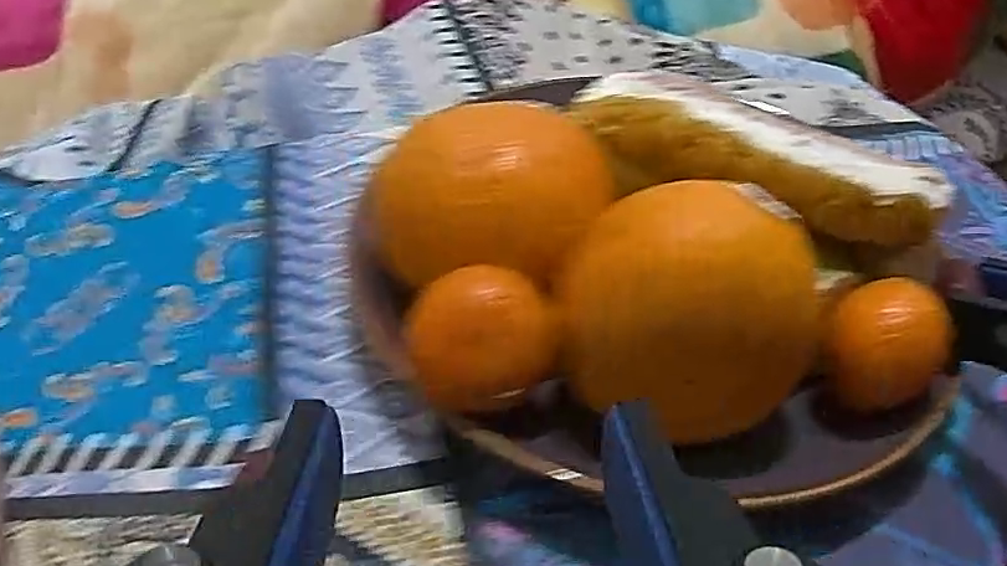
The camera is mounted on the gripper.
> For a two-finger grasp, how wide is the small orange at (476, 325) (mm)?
34mm
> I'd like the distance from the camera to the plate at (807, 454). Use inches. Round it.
7in
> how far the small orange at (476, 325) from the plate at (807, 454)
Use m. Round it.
0.09m
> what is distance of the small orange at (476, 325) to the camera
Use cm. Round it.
16cm
